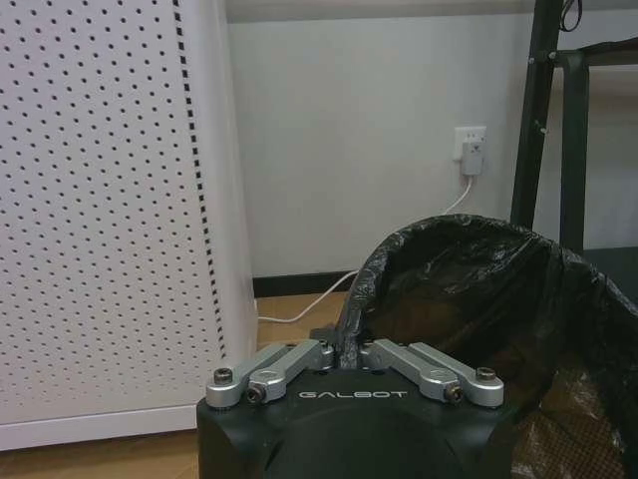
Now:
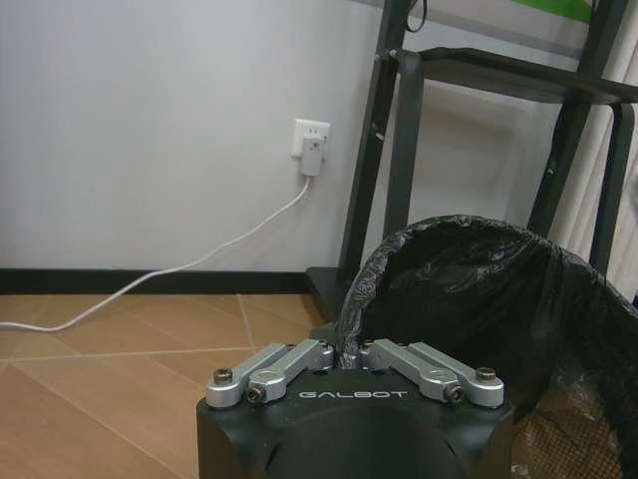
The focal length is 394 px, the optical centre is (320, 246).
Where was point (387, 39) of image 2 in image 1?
[541, 42]
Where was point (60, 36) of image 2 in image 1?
[275, 101]
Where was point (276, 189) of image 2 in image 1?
[442, 191]
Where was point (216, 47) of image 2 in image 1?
[386, 82]
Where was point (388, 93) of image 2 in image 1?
[546, 90]
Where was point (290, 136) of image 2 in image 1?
[451, 143]
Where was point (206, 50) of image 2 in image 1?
[379, 86]
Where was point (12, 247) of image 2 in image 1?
[248, 263]
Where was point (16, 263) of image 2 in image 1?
[251, 275]
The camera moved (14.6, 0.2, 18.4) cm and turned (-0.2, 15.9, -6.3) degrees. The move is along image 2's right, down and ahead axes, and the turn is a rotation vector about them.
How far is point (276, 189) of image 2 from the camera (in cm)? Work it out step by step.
Same point in image 1: (442, 191)
Lens distortion: small
Without the rotation = (442, 191) rotated by (0.2, -15.9, 6.3) degrees = (334, 199)
Shift in x = 334 - 276 = 58 px
Pixels from centre = 334 - 320 = 14 px
Depth = (focal length × move right - pixels from centre × move ahead) / shift = (394 × 14.6 - 14 × 18.4) / 58 = (5752.4 - 257.6) / 58 = 5494.8 / 58 = 94.7 cm
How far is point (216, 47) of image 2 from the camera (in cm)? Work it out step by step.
Same point in image 1: (386, 82)
Lens distortion: small
Without the rotation = (386, 82) rotated by (0.2, -15.9, 6.3) degrees = (294, 85)
Shift in x = 294 - 216 = 78 px
Pixels from centre = 294 - 320 = -26 px
Depth = (focal length × move right - pixels from centre × move ahead) / shift = (394 × 14.6 - (-26) × 18.4) / 78 = (5752.4 - (-478.4)) / 78 = 6230.8 / 78 = 79.9 cm
